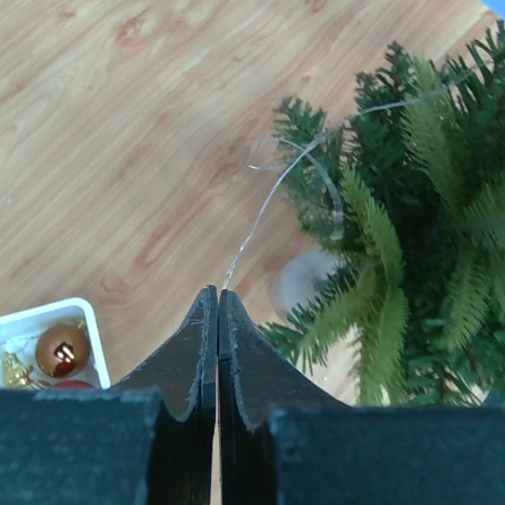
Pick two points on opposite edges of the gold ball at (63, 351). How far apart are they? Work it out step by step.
Actual span ≈ 4.5 cm
Edge pixels: (35, 351), (90, 351)
Span in the image = 90 − 35 = 55 px
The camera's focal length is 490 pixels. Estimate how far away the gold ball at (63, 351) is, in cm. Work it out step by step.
Depth = focal length × actual span ÷ span in the image = 490 × 4.5 ÷ 55 = 40.1 cm
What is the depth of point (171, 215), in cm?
50.9
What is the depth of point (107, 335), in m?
0.472
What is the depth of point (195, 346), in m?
0.099
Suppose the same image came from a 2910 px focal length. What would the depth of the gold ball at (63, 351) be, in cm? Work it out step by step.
Depth = focal length × actual span ÷ span in the image = 2910 × 4.5 ÷ 55 = 238.1 cm
